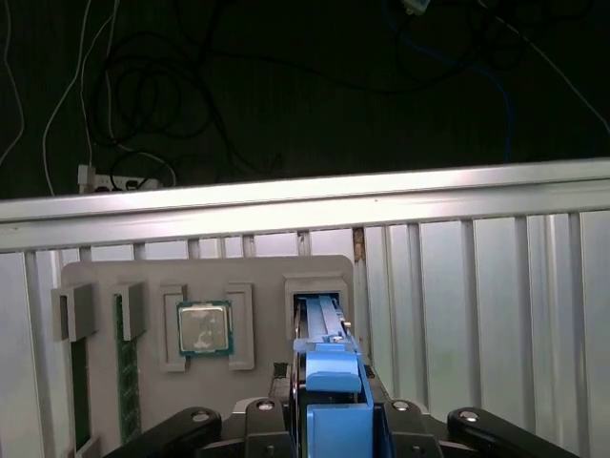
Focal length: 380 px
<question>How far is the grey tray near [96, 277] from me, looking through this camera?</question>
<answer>~0.265m.</answer>
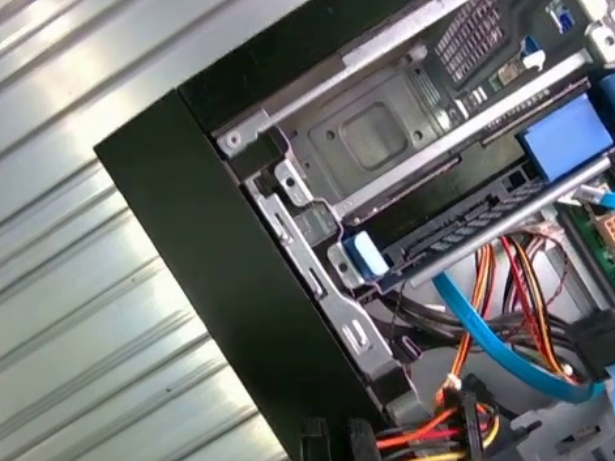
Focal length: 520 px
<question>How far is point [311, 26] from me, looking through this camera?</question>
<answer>~0.170m.</answer>
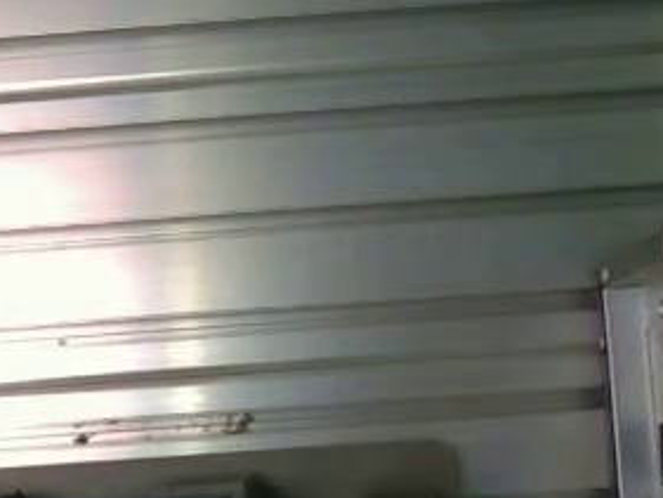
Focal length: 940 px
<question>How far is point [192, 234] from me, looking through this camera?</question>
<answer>~0.379m.</answer>
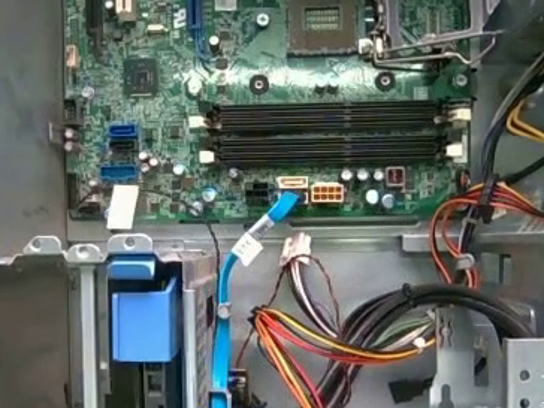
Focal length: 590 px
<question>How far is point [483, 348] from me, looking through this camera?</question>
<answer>~0.309m.</answer>
